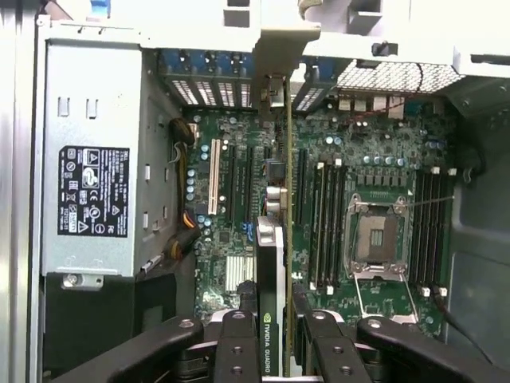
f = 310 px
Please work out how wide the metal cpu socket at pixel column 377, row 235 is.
4.9 centimetres

